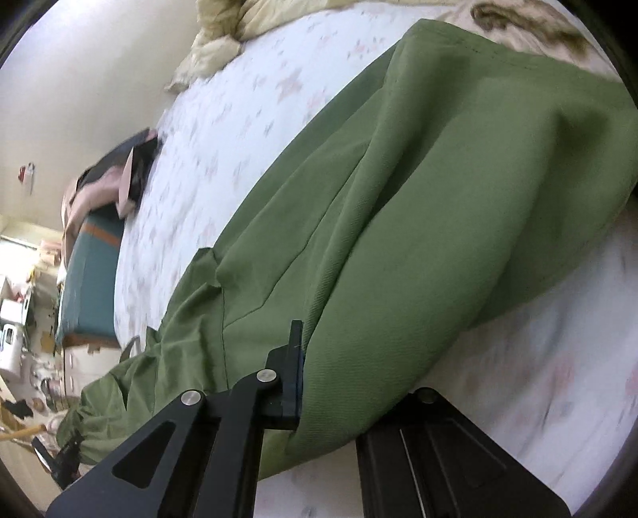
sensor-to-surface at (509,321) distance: 3.5 inches.
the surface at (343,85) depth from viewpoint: 8.9 inches.
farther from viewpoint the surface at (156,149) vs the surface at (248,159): The surface at (156,149).
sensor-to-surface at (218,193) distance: 13.4 inches.
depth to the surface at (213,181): 14.1 inches.
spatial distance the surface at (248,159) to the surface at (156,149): 33.3 inches.
